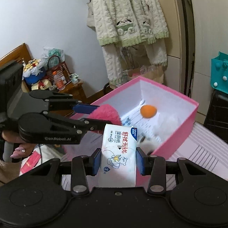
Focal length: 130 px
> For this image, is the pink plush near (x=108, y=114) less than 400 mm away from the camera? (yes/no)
Yes
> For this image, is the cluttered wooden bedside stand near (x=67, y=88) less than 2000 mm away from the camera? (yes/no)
Yes
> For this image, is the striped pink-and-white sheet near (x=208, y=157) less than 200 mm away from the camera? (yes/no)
No
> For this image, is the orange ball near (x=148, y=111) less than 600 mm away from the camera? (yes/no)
Yes
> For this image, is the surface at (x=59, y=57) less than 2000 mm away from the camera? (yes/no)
Yes
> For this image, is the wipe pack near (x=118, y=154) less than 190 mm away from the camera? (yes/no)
Yes
